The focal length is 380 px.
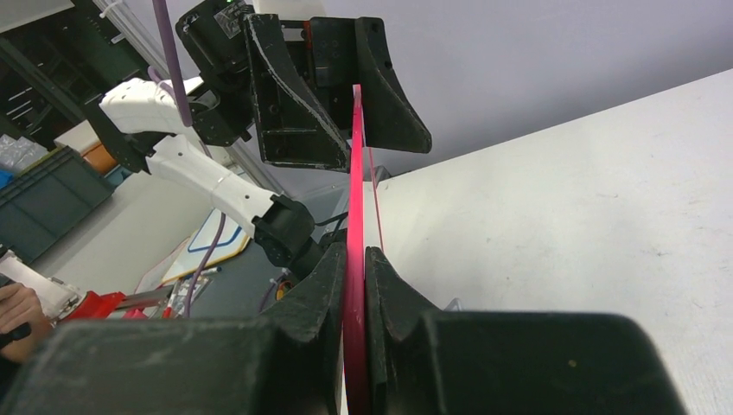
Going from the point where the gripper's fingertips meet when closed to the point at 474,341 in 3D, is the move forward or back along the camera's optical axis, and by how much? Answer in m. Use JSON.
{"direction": "back", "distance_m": 0.118}

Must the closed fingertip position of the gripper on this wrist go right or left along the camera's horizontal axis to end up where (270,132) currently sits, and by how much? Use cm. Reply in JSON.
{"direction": "left", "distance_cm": 6.2}

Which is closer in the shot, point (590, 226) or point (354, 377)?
point (354, 377)

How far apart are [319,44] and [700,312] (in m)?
0.375

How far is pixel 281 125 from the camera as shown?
26.4 centimetres

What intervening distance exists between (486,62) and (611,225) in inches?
13.21

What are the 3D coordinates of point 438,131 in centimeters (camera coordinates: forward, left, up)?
(72.2, -14.4, 14.4)

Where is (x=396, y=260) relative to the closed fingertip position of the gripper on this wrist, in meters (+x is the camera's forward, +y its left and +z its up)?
(0.416, -0.052, -0.062)

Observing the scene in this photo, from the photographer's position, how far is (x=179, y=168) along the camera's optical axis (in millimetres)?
546

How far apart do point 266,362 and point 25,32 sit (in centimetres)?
322.2

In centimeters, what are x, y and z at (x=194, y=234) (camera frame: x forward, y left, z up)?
(110.9, 50.0, -8.2)

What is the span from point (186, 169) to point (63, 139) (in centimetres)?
218.6

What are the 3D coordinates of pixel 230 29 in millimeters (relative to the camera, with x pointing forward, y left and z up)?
(313, 112, 149)

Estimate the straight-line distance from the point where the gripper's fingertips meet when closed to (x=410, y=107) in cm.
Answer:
15.3

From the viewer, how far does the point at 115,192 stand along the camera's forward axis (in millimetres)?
2103

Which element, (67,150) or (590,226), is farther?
(67,150)

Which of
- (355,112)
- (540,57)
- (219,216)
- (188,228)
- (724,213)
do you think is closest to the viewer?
(355,112)

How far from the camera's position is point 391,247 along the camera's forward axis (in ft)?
1.954

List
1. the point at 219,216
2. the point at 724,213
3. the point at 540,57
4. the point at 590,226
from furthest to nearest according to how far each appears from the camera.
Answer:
the point at 219,216 → the point at 540,57 → the point at 590,226 → the point at 724,213

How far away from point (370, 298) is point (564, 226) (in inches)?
16.54

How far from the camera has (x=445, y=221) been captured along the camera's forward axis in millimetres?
567

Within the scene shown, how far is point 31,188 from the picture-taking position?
5.996 feet

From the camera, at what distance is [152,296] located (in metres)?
0.938

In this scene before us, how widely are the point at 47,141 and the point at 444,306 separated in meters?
2.826

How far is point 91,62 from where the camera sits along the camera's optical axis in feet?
8.195

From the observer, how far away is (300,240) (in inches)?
22.31

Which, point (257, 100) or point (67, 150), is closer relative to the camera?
point (257, 100)
